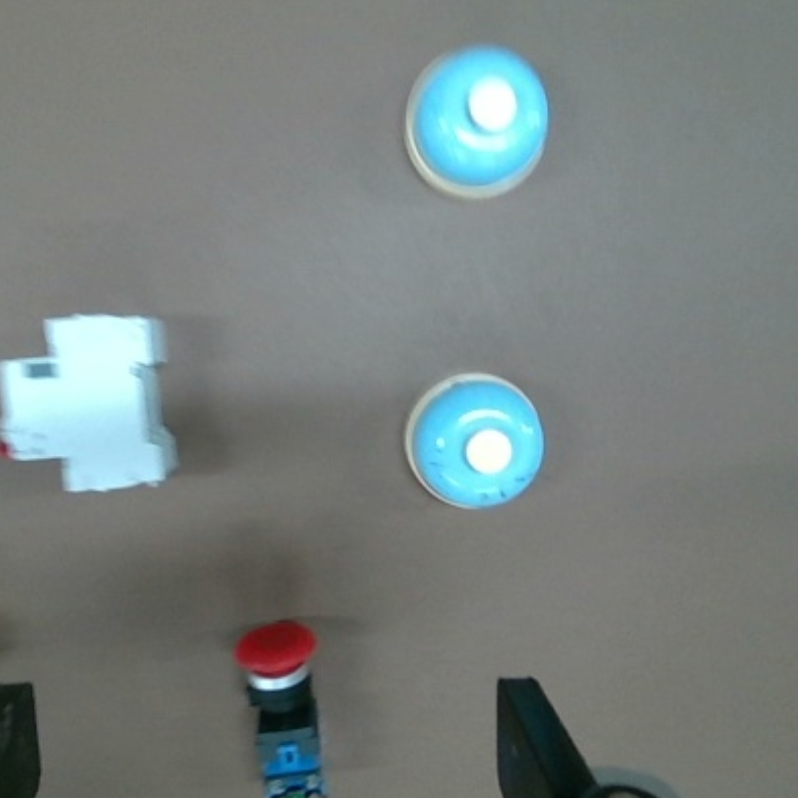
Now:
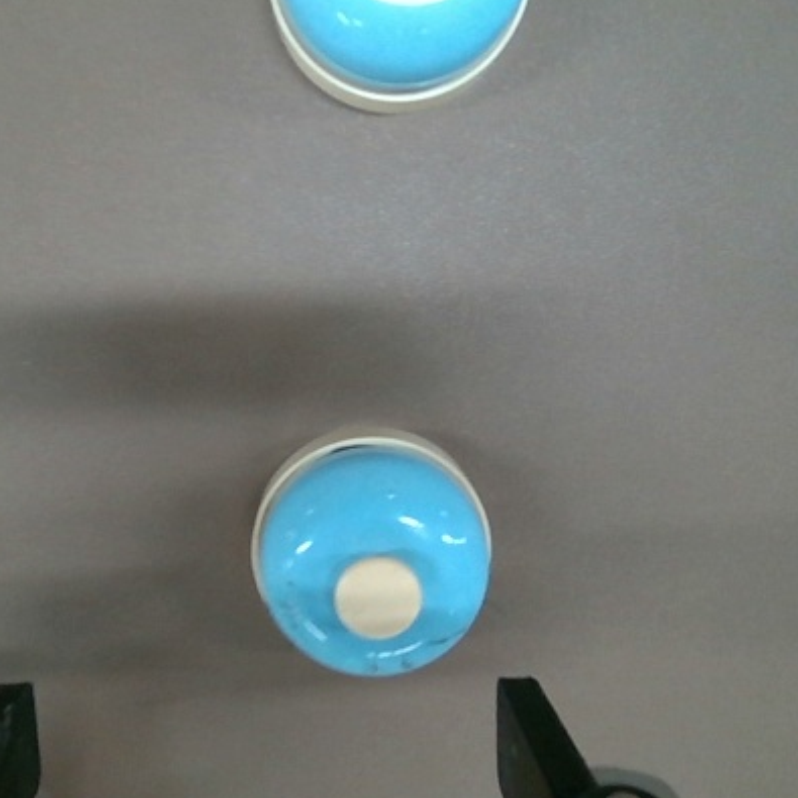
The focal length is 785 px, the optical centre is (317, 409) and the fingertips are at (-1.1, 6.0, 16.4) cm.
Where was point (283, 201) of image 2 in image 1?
[415, 247]
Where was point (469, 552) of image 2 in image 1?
[534, 431]
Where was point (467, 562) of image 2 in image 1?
[534, 438]
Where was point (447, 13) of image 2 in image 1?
[506, 152]
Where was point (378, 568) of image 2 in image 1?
[488, 436]
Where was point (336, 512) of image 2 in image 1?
[460, 411]
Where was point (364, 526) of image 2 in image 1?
[477, 417]
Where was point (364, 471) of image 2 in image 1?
[472, 390]
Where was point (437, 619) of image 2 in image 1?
[520, 463]
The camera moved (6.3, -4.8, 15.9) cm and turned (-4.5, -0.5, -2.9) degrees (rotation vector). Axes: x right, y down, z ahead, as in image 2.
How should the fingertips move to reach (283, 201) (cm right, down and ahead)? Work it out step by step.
Match in image 1: (415, 247)
Lens distortion: small
Without the rotation = (415, 247) rotated by (4.5, 0.5, 2.9) degrees = (434, 187)
Shift in x = 434 - 283 = 151 px
Pixels from centre = 434 - 317 = 117 px
Depth = (focal length * move right - pixels from centre * move ahead) / shift = (785 * 6.3 - 117 * 15.9) / 151 = (4945.5 - 1860.3) / 151 = 3085.2 / 151 = 20.4 cm
Right of the camera = (x - centre x) * depth / focal length = (283 - 317) * 20.4 / 785 = -0.9 cm
Down from the camera = (y - centre y) * depth / focal length = (201 - 409) * 20.4 / 785 = -5.4 cm
Offset = (right, down, depth) - fingertips = (-0.9, -5.4, 20.4) - (-1.1, 6.0, 16.4) = (0.2, -11.4, 4.0) cm
Between the fingers? no
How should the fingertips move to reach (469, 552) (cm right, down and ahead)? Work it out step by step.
Match in image 1: (534, 431)
Lens distortion: small
Without the rotation = (534, 431) rotated by (4.5, 0.5, 2.9) degrees = (542, 380)
Shift in y = 380 - 552 = -172 px
Pixels from centre = 380 - 409 = -29 px
Depth = (focal length * move down - pixels from centre * move ahead) / shift = (785 * (-4.8) - (-29) * 15.9) / (-172) = (-3768 - (-461.1)) / (-172) = -3306.9 / (-172) = 19.2 cm
Right of the camera = (x - centre x) * depth / focal length = (469 - 317) * 19.2 / 785 = 3.7 cm
Down from the camera = (y - centre y) * depth / focal length = (552 - 409) * 19.2 / 785 = 3.5 cm
Offset = (right, down, depth) - fingertips = (3.7, 3.5, 19.2) - (-1.1, 6.0, 16.4) = (4.8, -2.5, 2.8) cm
Between the fingers? no
